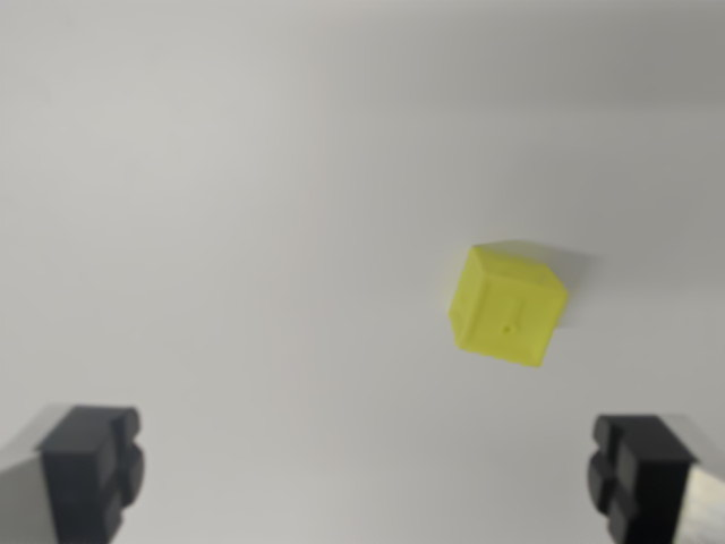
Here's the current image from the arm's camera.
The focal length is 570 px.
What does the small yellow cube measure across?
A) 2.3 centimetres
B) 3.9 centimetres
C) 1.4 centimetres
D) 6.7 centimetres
D

